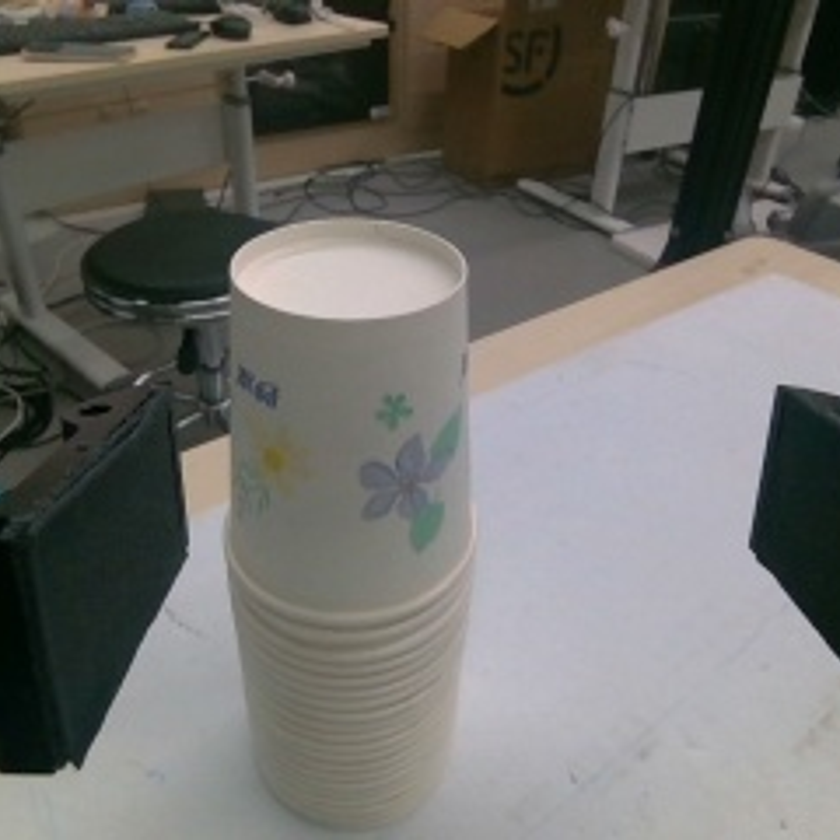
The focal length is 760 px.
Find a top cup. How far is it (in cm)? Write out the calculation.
Pixel: (348, 523)
Endpoints: (350, 222), (350, 610)
Span in the image = 610 - 222 = 388 px
Actual span ≈ 9.6 cm
Depth = focal length * actual span / span in the image = 760 * 9.6 / 388 = 18.8 cm
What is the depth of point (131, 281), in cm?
104.2
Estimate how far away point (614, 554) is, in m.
0.358
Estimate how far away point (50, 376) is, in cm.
160.0
